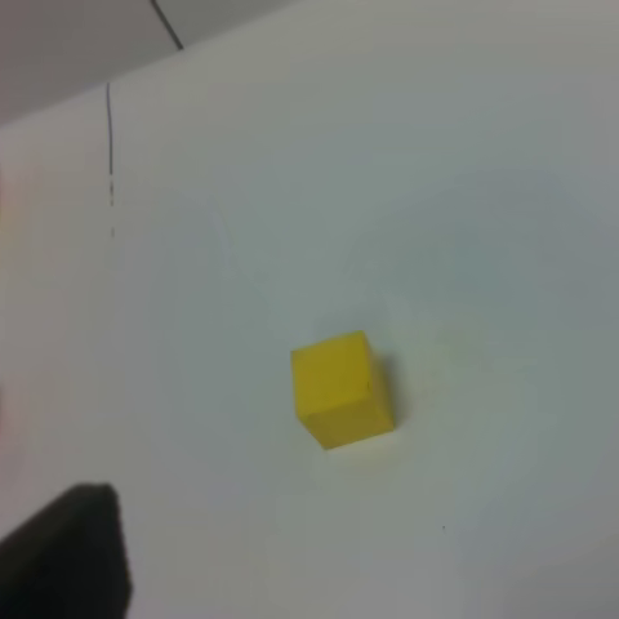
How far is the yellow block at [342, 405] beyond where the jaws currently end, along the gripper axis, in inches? 9.4 inches
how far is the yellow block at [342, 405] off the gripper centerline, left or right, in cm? Left 1.7 centimetres
